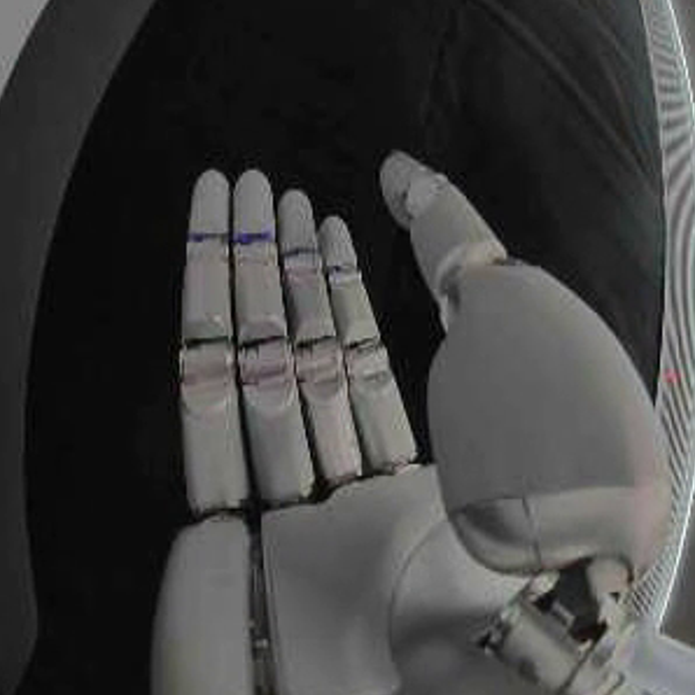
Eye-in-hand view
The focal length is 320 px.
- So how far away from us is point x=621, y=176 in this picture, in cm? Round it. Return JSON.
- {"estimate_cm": 74}
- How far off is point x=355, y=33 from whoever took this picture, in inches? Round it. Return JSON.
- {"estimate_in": 22}
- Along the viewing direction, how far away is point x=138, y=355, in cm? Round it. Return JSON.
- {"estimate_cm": 43}
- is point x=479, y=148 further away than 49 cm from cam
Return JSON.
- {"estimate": true}
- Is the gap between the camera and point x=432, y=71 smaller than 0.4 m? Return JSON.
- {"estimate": false}
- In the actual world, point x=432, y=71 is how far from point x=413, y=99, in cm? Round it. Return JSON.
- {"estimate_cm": 9}
